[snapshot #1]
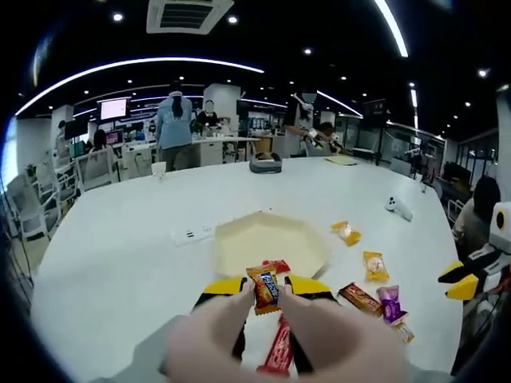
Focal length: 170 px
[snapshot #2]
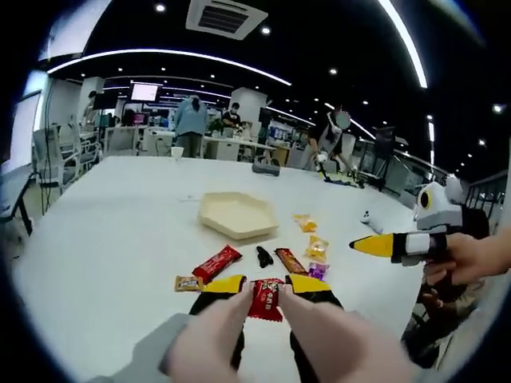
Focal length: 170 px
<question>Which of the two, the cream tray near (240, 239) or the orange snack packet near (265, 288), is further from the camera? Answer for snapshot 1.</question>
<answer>The cream tray lies farther out.</answer>
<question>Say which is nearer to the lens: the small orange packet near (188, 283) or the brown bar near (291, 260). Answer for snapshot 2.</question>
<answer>Looks like the small orange packet.</answer>
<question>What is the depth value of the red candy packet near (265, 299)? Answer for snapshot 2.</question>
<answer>Approximately 10.5 centimetres.</answer>
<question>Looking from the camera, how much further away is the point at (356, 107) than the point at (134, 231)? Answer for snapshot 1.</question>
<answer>by 422.0 centimetres</answer>
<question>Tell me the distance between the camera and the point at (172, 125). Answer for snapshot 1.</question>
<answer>Roughly 150.1 centimetres from the viewpoint.</answer>
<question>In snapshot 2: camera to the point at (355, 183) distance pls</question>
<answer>Close to 140.9 centimetres.</answer>
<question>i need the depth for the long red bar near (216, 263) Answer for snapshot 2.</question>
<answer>Around 25.7 centimetres.</answer>
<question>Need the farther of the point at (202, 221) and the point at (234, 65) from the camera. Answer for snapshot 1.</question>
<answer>That's the point at (234, 65).</answer>
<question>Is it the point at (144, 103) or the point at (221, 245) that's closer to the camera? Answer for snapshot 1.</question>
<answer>It's the point at (221, 245).</answer>
